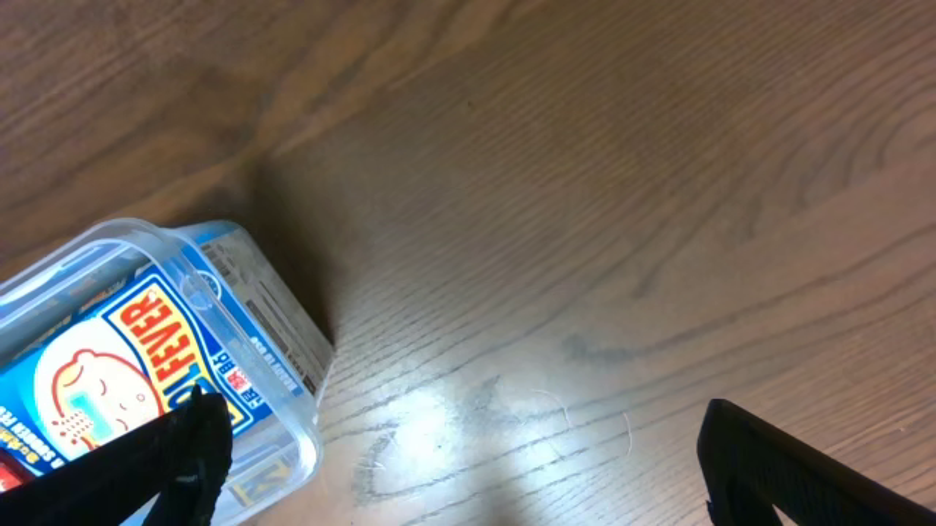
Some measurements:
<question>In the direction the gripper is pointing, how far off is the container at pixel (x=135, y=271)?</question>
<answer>around 0.14 meters</answer>
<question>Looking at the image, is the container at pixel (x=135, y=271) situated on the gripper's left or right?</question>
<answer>left</answer>
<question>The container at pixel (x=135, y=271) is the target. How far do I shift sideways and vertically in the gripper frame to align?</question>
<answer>0.16 meters to the left; 0.03 meters down</answer>
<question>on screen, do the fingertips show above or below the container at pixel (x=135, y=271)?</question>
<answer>below</answer>
